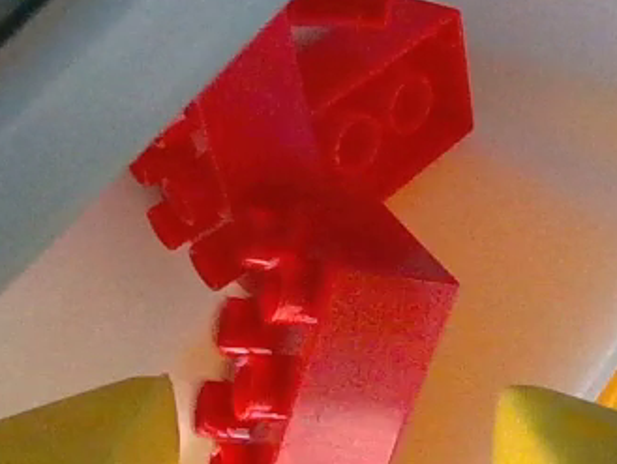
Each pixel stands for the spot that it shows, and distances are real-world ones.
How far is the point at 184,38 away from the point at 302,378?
0.064 m

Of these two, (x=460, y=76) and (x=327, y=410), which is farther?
(x=460, y=76)

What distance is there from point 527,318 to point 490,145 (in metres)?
0.043

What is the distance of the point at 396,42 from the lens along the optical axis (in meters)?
0.145

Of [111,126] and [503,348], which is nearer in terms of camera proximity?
[111,126]

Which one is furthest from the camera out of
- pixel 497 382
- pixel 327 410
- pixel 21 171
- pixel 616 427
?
pixel 497 382

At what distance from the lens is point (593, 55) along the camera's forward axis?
0.151m

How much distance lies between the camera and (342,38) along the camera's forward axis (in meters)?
0.145

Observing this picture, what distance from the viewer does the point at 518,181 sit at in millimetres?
156

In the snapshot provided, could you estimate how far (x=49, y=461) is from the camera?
2.83 inches

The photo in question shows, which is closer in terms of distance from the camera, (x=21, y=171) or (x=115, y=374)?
(x=21, y=171)

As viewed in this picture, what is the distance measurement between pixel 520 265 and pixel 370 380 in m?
0.054

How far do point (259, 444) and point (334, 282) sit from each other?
0.107ft

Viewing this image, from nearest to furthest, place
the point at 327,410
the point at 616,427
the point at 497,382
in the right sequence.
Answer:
the point at 616,427 < the point at 327,410 < the point at 497,382

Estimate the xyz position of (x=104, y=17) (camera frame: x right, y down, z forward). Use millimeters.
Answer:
(-13, -14, 45)

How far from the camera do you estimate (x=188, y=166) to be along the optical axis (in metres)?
0.117

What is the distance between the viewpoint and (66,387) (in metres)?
0.153

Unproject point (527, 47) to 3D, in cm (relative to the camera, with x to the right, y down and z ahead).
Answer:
(5.1, -4.2, 16.4)

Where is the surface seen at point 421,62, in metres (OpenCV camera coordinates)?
(0.024, -0.036, 0.153)

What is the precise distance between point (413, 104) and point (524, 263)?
0.041 m

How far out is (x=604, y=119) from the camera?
15.3cm

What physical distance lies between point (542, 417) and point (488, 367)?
0.060 meters

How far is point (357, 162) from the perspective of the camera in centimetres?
14.7
